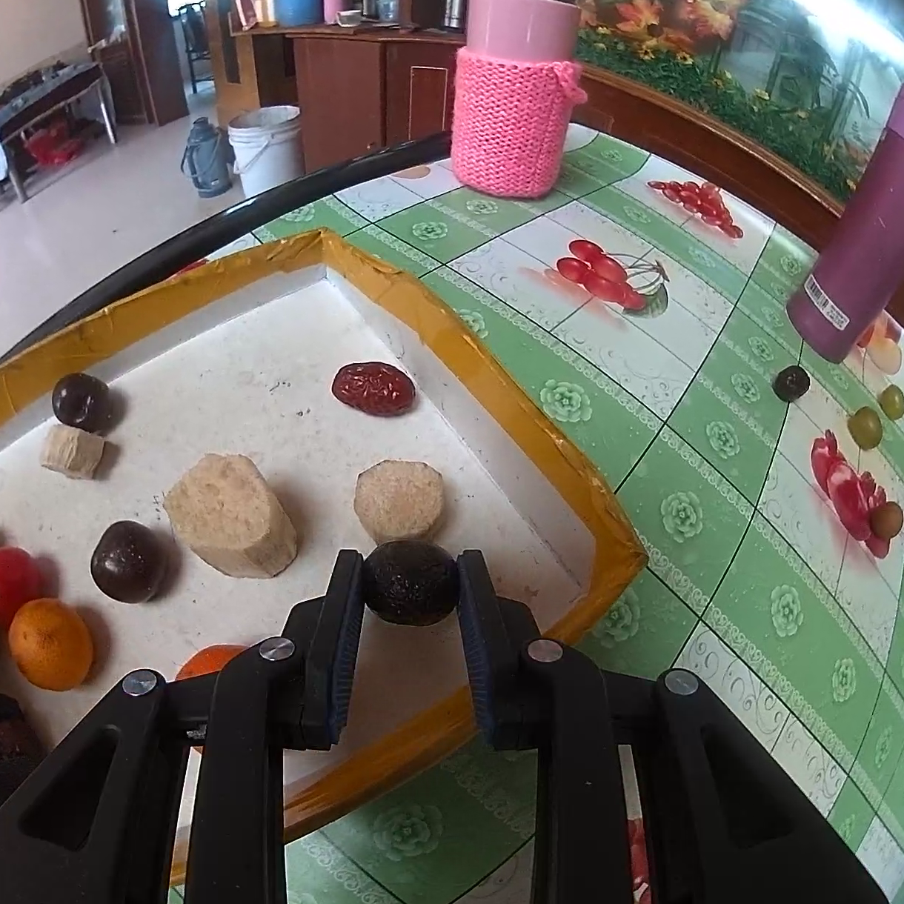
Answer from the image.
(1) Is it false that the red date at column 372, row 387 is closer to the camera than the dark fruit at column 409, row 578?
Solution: Yes
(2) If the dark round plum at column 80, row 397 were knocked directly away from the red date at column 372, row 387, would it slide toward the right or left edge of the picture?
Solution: Left
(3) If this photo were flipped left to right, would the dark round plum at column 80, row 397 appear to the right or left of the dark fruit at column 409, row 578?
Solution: Right
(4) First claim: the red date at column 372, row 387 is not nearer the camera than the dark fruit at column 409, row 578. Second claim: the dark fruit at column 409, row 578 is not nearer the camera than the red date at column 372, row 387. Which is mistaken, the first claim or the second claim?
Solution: The second claim
